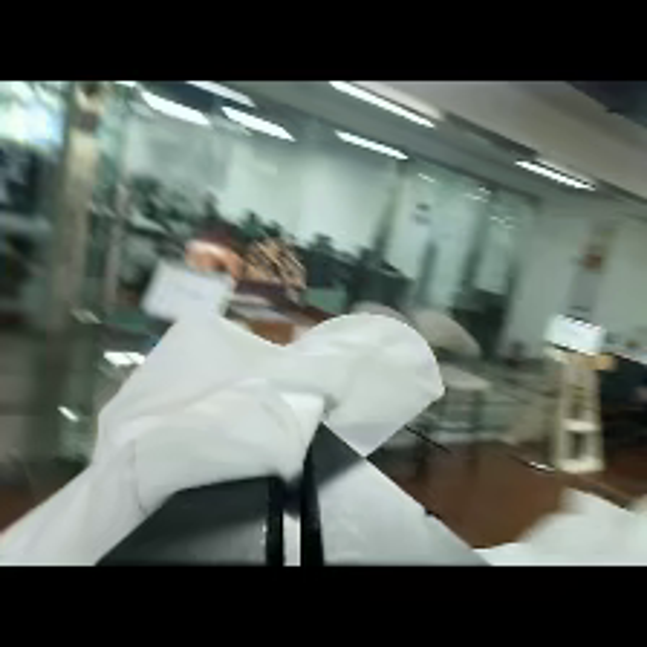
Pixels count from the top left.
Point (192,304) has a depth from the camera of 193.7 cm.
